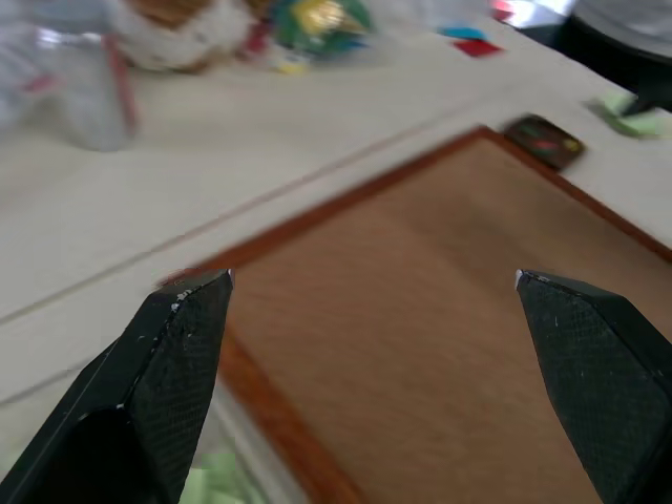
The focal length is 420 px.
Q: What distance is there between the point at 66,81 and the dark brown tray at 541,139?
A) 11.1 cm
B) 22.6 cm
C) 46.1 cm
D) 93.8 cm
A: C
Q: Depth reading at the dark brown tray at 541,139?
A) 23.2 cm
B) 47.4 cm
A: B
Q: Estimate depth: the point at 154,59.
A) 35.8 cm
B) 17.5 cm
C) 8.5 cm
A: A
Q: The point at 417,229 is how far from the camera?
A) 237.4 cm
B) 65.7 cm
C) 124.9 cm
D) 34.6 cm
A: D
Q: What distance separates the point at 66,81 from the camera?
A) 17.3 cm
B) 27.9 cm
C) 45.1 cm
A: B
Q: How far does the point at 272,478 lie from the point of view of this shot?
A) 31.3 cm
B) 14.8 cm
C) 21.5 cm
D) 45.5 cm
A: C
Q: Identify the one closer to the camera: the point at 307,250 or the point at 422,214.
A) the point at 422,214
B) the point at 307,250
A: B
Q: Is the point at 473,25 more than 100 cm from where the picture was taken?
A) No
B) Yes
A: A
